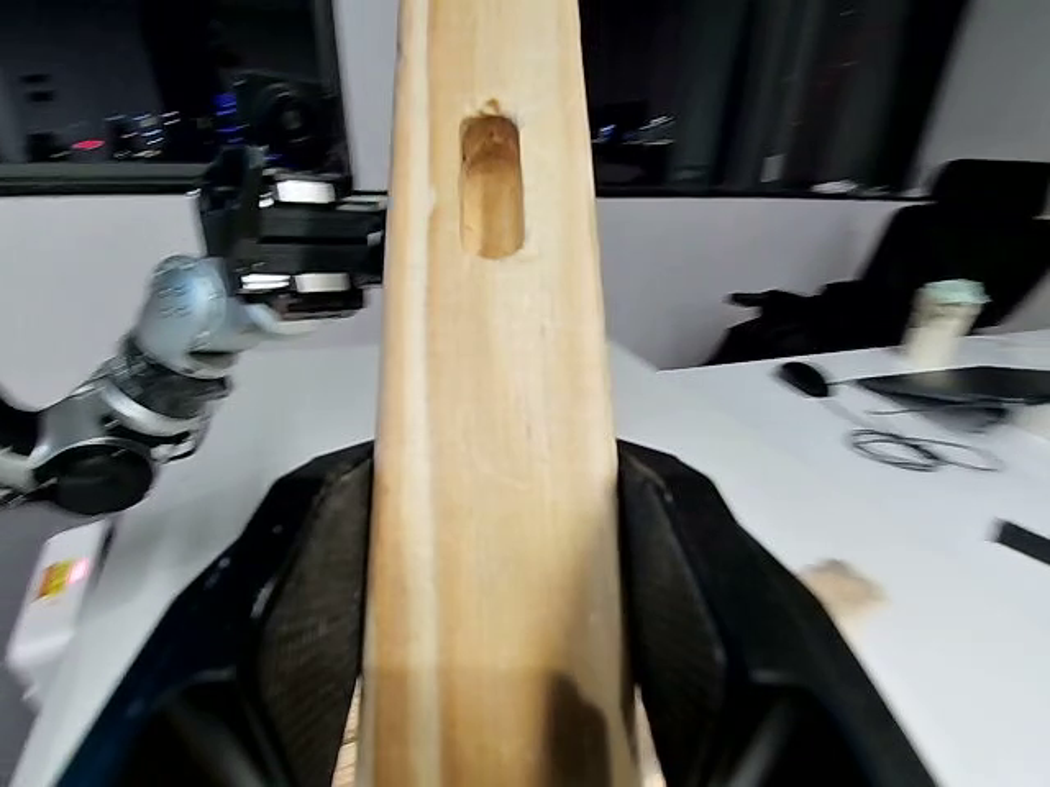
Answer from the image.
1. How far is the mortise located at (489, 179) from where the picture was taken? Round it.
Approx. 4 in
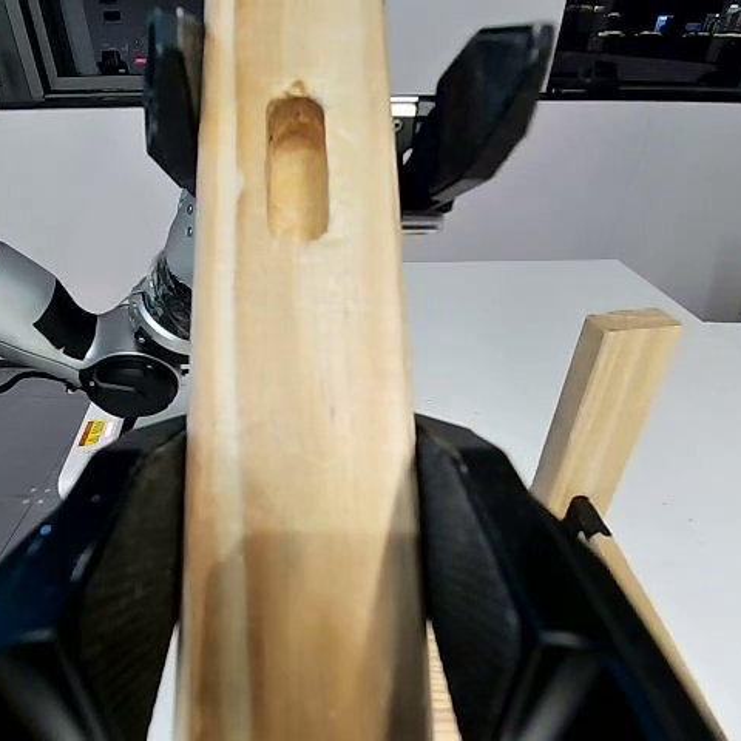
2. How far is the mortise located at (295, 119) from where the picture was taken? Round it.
Approx. 4 in
